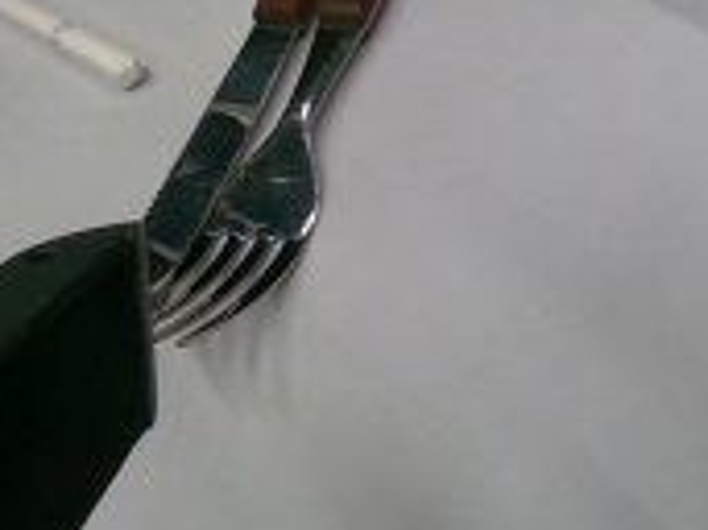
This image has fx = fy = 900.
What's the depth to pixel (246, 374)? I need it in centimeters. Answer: 17.5 cm
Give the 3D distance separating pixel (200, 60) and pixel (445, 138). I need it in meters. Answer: 0.075 m
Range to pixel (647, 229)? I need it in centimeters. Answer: 17.2 cm
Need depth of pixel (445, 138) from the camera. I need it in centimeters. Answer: 20.0 cm
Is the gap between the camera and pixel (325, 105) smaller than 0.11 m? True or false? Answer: false
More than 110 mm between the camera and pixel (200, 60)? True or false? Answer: true
